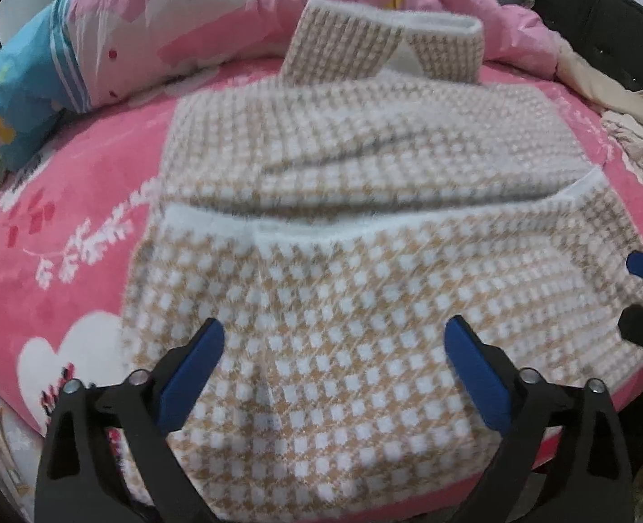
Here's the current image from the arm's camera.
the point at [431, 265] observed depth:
144 millimetres.
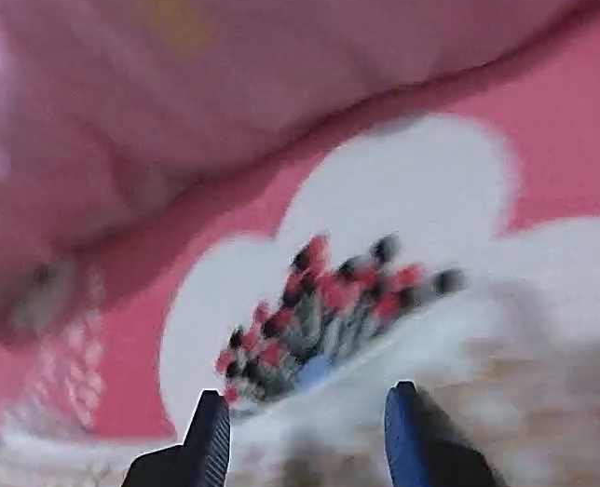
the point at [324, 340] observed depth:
202 millimetres.
